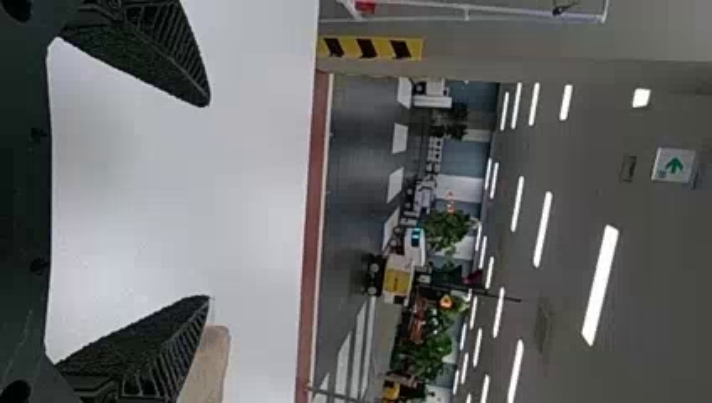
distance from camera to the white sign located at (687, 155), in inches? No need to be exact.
The white sign located at (687, 155) sits about 96 in away.
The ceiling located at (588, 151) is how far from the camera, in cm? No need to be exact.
451 cm.
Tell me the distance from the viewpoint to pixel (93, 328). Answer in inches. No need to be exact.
Around 9 in.
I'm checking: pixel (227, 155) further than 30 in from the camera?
no
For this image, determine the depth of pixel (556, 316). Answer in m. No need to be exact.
About 4.81 m from the camera.
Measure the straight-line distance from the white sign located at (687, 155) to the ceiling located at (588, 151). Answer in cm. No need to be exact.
roughly 219 cm
